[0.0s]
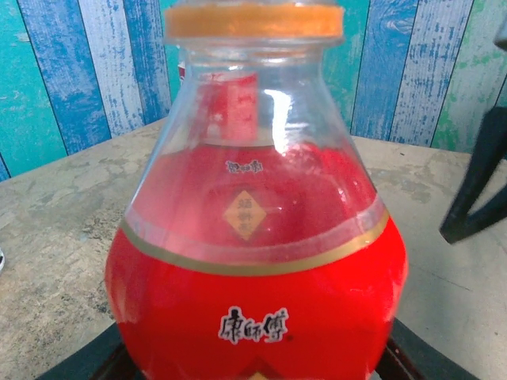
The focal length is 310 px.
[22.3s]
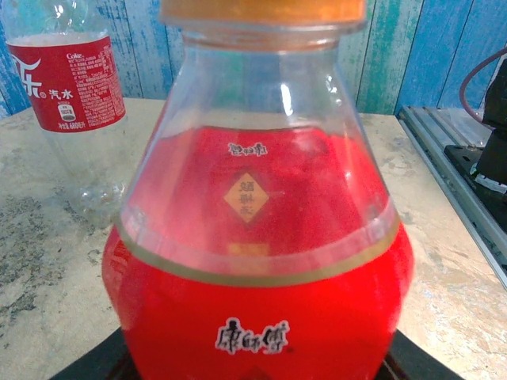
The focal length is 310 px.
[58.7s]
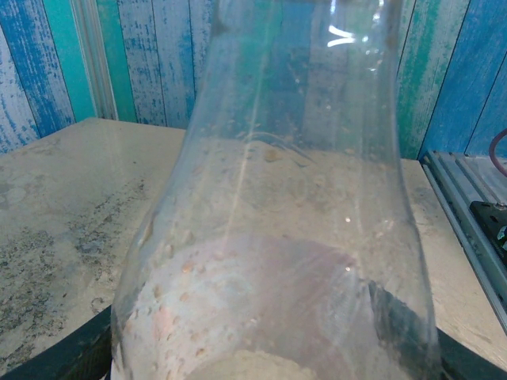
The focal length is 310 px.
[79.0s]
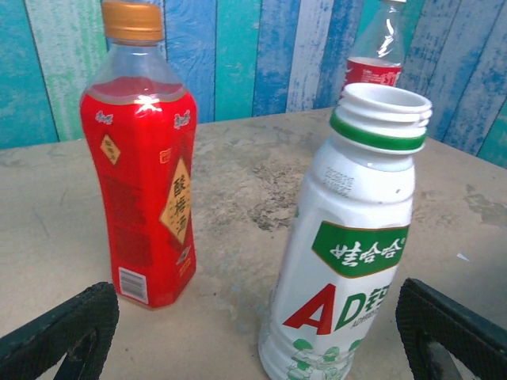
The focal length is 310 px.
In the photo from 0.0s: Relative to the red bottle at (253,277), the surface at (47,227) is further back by 281 mm.
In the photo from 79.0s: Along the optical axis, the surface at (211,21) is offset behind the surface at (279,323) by 366 mm.
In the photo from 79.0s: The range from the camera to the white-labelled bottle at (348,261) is 138 mm.
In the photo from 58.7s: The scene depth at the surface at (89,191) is 435 mm.
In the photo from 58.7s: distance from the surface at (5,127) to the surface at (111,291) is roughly 443 mm
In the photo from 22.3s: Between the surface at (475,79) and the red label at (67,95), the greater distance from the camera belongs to the surface at (475,79).
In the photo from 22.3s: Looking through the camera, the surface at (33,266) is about 266 mm away.
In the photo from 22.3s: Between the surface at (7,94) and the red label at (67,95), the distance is 483 mm.
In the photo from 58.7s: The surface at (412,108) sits 589 mm from the camera.
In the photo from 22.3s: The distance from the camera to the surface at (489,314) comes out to 233 mm.
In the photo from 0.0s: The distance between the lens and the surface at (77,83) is 523 mm.
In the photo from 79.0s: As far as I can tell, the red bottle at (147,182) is 188 mm from the camera.
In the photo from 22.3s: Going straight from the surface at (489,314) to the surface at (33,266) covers 373 mm.
